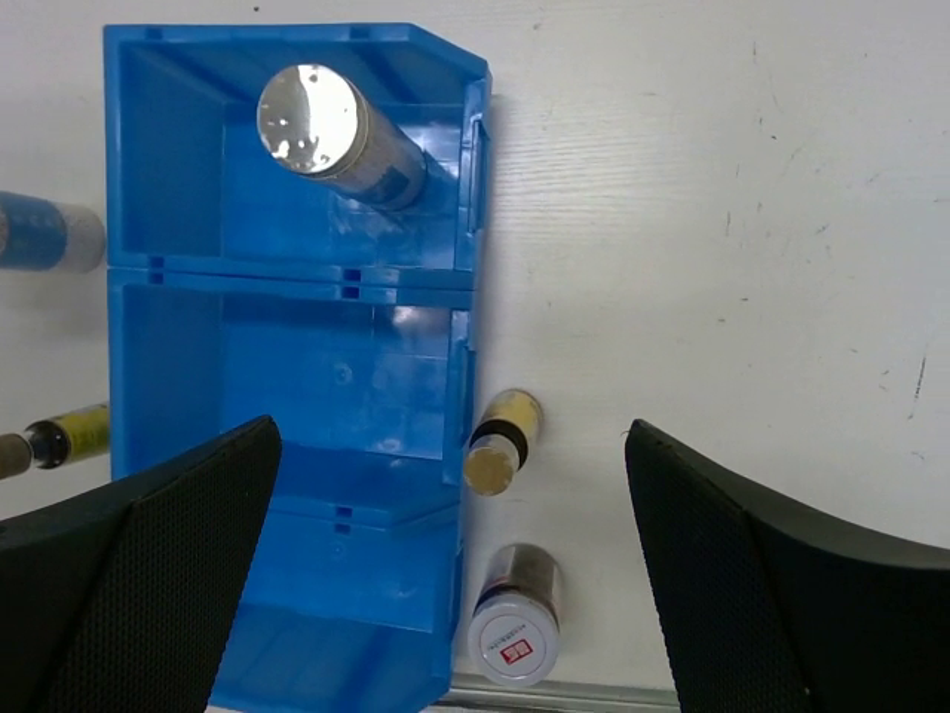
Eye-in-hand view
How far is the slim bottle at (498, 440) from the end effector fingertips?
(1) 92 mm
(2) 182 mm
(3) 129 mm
2
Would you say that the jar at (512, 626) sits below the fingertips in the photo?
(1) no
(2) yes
2
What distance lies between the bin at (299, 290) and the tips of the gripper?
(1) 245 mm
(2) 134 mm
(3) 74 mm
1
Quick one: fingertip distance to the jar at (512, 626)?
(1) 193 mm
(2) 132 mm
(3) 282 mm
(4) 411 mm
3
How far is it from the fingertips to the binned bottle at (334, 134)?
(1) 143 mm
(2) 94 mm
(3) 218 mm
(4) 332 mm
3
